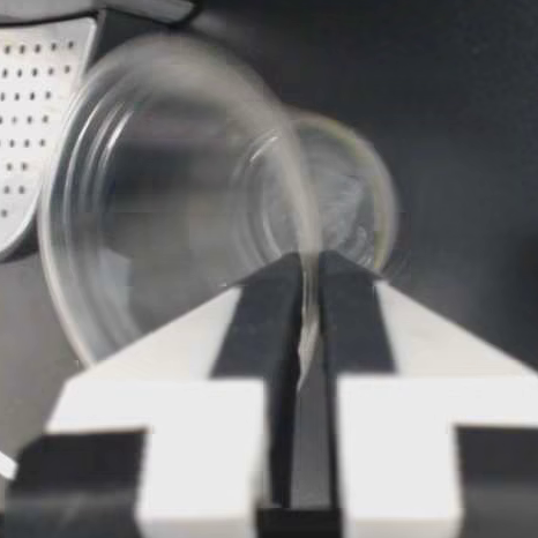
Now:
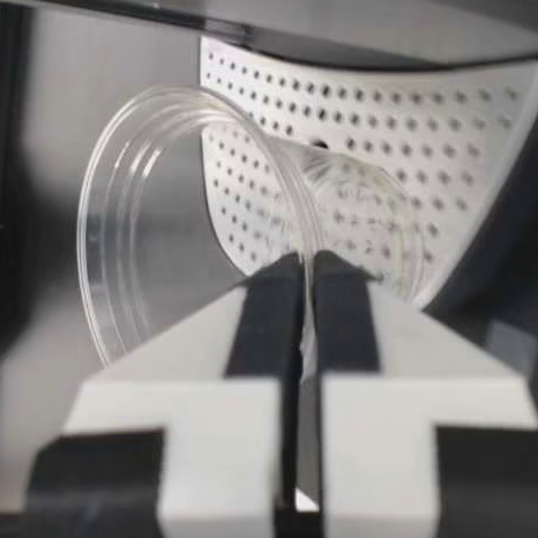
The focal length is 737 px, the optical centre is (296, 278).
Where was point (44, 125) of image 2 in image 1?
out of view
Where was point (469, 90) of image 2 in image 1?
[45, 41]
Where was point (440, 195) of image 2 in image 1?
[29, 134]
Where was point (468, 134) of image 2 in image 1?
[45, 79]
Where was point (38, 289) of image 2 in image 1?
out of view
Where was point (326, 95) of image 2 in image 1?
out of view
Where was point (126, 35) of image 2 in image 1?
out of view
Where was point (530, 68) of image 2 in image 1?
[84, 22]
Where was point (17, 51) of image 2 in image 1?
out of view
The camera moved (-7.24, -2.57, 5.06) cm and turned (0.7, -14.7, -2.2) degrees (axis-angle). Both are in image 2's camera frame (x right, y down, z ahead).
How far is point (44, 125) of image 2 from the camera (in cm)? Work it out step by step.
In image 1: out of view, so can't triangulate
Depth by eye ≈ 57.2 cm
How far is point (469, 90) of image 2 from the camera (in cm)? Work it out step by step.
In image 1: (45, 41)
Lens distortion: small
Without the rotation = (45, 41) rotated by (-0.7, 14.7, 2.2) degrees = (252, 57)
Disparity in x = 252 - 469 = -217 px
Pixels from centre = 252 - 296 = -44 px
Depth = (focal length × move right - pixels from centre × move ahead) / disparity = (737 × (-7.24) - (-44) × 5.06) / (-217) = (-5335.88 - (-222.64)) / (-217) = -5113.24 / (-217) = 23.6 cm
